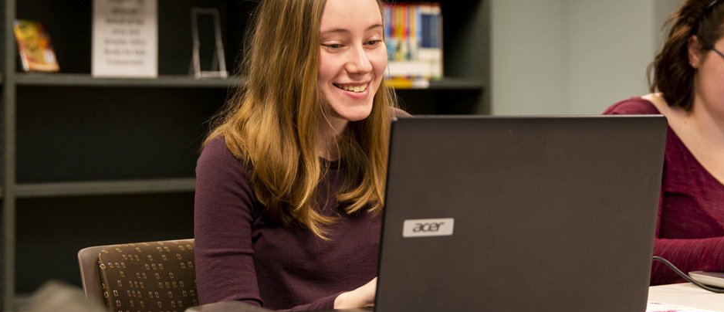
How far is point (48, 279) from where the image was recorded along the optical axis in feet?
11.0

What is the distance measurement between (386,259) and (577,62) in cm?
335

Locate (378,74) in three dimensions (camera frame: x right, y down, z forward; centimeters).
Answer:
(3, -14, 170)

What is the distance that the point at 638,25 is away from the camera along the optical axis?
3954 millimetres

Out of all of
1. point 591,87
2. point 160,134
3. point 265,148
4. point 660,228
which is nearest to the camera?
point 265,148

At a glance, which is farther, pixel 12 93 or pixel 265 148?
pixel 12 93

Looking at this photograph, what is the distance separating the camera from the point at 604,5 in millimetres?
4114

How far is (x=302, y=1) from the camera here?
5.43 ft

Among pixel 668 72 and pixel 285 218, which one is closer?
pixel 285 218

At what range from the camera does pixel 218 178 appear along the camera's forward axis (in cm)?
158

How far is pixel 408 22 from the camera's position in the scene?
3.64 meters

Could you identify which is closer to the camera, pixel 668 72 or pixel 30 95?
pixel 668 72

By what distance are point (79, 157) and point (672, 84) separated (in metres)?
2.02

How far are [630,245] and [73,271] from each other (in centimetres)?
254

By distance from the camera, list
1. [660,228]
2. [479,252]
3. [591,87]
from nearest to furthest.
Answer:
[479,252]
[660,228]
[591,87]

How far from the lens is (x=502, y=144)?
109 centimetres

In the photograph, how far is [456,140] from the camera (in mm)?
1067

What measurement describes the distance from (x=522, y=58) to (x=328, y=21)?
2630mm

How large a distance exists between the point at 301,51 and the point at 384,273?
672 mm

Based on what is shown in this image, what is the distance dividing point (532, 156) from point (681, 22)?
1197 millimetres

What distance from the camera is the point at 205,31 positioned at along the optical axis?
3528 millimetres

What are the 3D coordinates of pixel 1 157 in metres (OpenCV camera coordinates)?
(-1.03, 0.01, 2.96)

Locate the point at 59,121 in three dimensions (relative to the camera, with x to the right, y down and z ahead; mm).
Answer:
(-980, -112, 3338)
